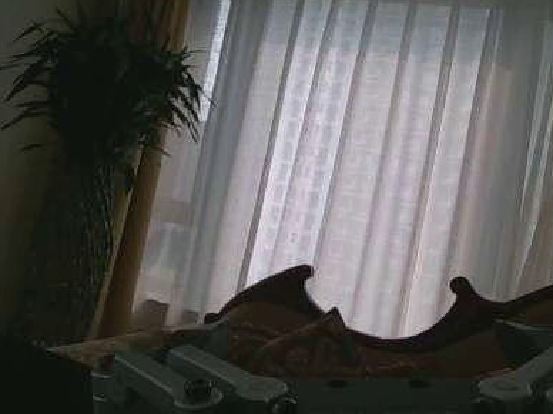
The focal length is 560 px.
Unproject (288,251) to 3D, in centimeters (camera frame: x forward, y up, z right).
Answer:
(268.4, -21.2, 6.3)

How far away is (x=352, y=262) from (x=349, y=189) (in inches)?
13.29

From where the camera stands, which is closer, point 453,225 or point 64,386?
point 64,386

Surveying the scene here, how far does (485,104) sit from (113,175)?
1600 millimetres

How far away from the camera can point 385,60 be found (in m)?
2.569

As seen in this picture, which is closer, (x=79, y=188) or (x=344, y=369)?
(x=344, y=369)

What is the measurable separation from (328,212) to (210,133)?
77.8 cm

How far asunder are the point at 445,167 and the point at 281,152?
800 mm

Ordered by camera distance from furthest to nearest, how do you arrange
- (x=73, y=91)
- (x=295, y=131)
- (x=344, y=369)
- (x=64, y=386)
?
(x=295, y=131) → (x=73, y=91) → (x=344, y=369) → (x=64, y=386)

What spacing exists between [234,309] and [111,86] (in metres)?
0.952

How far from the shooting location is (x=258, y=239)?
9.041 feet

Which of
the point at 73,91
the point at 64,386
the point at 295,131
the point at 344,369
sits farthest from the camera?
the point at 295,131

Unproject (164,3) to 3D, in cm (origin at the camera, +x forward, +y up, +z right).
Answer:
(294.5, 105.4, -57.1)

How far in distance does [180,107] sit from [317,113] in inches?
25.10

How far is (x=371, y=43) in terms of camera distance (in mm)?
2607

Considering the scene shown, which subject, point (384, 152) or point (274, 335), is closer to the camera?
point (274, 335)

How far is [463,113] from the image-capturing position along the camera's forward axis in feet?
7.867

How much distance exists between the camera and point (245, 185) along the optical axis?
2815mm

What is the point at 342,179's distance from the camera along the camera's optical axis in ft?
8.545

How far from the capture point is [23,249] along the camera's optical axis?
10.114 ft

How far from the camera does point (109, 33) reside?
2.145 m

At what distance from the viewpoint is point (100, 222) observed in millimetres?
2283

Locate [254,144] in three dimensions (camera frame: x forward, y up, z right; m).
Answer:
(2.817, 0.313, -0.104)
